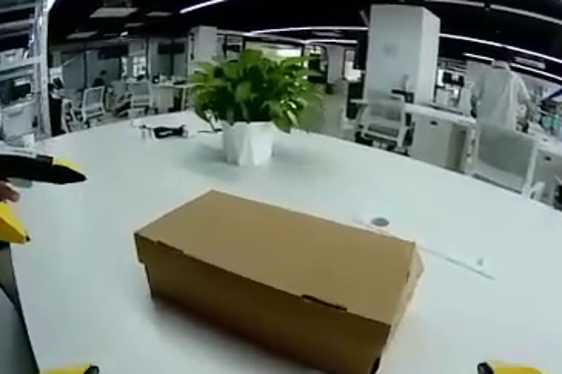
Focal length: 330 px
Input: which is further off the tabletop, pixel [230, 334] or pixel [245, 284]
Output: pixel [245, 284]
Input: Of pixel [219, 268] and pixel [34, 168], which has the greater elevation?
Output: pixel [34, 168]
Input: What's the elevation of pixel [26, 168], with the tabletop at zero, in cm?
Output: 19.2 cm
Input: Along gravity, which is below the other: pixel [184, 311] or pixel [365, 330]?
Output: pixel [184, 311]
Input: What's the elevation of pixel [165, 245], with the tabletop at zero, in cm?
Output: 8.8 cm
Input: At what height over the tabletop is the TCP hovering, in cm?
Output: 16.5 cm
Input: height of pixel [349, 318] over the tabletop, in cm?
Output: 8.5 cm
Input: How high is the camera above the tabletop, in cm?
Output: 27.3 cm
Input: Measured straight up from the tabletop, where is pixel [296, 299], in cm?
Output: 8.6 cm
